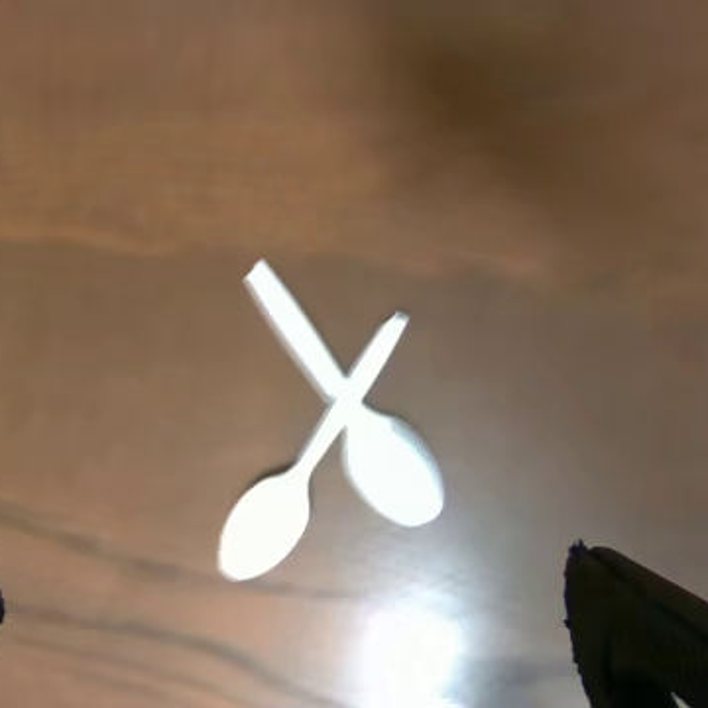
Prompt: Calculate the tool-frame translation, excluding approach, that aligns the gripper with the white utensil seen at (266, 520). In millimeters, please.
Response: 5 left and 169 down

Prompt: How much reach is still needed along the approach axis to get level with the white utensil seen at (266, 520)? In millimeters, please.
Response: 211

